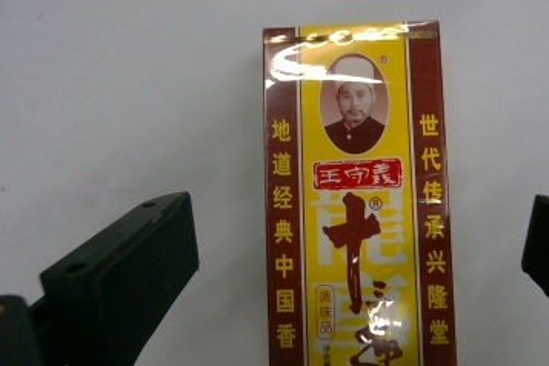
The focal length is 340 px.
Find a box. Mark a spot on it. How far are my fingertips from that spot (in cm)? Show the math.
Where the fingertips would meet: pixel (354, 206), depth ~ 11.4 cm
Box: pixel (360, 262), depth ~ 10.6 cm
Ahead = object depth - fingertip depth = 10.6 - 11.4 = -0.8 cm
Right of the fingertips ~ 0.1 cm
Down from the fingertips ~ 1.7 cm
Straight-line distance = sqrt(ahead**2 + right**2 + down**2) = sqrt((-0.8)**2 + 0.1**2 + 1.7**2) = 1.9 cm
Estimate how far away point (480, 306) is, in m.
0.13
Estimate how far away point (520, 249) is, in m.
0.13
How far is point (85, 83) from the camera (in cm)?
13.8
